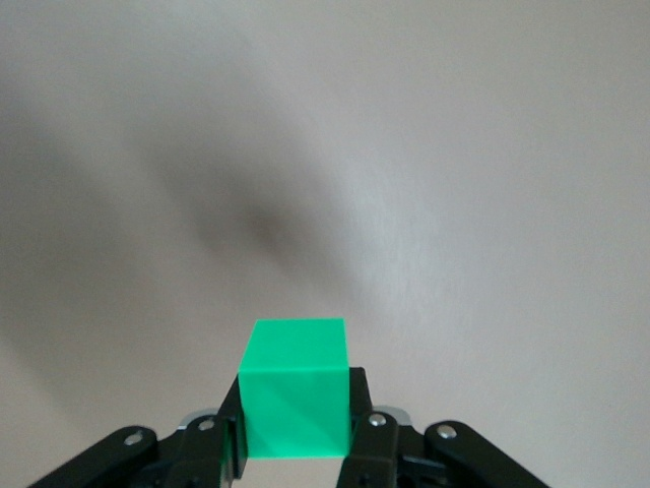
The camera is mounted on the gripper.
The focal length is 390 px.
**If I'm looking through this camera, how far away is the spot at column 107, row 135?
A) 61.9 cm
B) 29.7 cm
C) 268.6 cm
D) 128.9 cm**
B) 29.7 cm

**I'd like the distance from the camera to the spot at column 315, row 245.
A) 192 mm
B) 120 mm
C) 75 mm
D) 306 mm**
D) 306 mm

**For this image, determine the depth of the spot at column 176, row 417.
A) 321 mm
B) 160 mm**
A) 321 mm

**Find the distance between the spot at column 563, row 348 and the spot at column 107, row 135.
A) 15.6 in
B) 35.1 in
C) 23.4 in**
A) 15.6 in

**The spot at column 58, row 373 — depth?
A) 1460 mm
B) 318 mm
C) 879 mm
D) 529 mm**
B) 318 mm

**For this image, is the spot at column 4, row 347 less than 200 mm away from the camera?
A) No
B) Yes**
A) No

